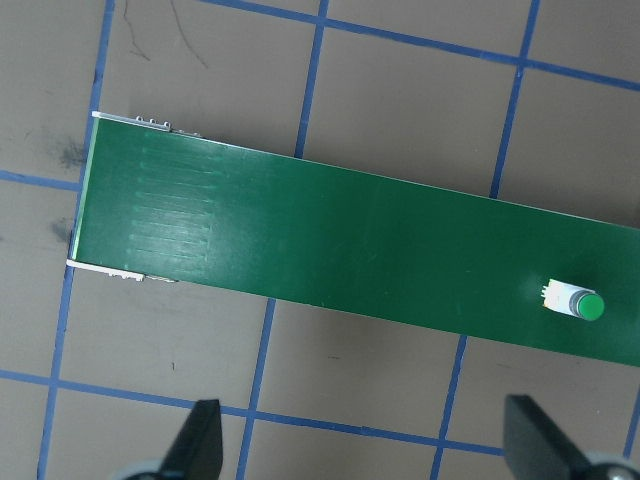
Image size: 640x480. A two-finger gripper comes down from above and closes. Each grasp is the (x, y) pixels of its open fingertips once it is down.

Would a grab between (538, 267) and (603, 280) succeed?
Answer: No

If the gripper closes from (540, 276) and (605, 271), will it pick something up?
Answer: No

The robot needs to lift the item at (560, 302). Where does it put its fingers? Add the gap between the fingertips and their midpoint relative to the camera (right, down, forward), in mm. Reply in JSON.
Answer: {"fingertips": [[562, 322], [580, 276]], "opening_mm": 52, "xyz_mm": [255, 65, 480]}

